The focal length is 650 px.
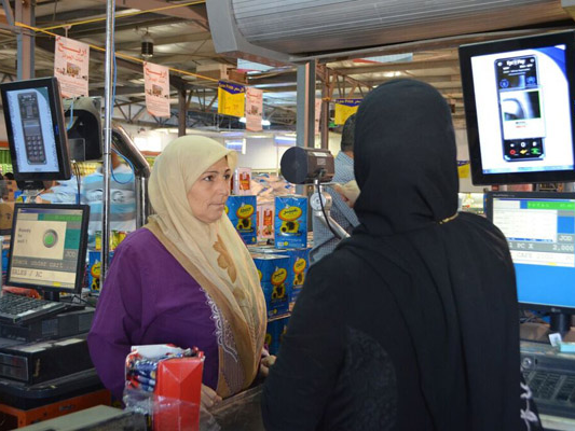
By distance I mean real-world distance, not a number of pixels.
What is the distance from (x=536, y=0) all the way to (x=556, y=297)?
96 cm

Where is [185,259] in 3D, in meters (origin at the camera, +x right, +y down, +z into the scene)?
(-0.34, 0.14, 2.14)

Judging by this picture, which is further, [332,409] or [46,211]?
[46,211]

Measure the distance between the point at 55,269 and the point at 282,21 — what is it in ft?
4.37

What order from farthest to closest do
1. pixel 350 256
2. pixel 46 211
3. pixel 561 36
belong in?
pixel 46 211, pixel 561 36, pixel 350 256

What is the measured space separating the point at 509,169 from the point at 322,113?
14.7 ft

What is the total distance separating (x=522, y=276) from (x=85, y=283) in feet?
7.37

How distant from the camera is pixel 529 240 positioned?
7.09ft

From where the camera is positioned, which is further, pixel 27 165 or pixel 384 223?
pixel 27 165

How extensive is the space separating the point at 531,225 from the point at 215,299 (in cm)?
108

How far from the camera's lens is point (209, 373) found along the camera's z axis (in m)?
2.13

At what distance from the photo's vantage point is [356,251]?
1.13 meters

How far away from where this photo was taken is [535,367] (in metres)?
1.87

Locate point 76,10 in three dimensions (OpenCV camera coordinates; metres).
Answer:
(-2.82, -2.74, 8.73)

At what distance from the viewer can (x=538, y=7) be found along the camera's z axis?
2100 mm

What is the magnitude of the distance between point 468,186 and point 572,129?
370 cm

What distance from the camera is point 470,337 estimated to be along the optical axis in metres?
1.11

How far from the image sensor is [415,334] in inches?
42.6

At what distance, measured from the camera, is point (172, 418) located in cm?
152

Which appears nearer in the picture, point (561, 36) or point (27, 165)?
point (561, 36)

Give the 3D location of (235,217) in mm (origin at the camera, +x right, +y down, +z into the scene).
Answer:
(-294, 9, 3705)

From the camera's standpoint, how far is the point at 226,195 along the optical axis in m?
2.31

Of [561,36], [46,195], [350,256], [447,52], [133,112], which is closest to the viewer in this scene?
[350,256]
